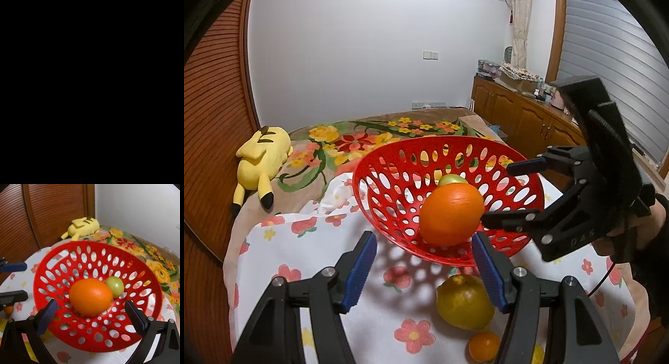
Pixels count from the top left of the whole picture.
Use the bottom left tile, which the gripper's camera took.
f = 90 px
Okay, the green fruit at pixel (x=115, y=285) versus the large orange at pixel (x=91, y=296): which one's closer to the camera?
the large orange

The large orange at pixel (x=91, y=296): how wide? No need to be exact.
8 centimeters

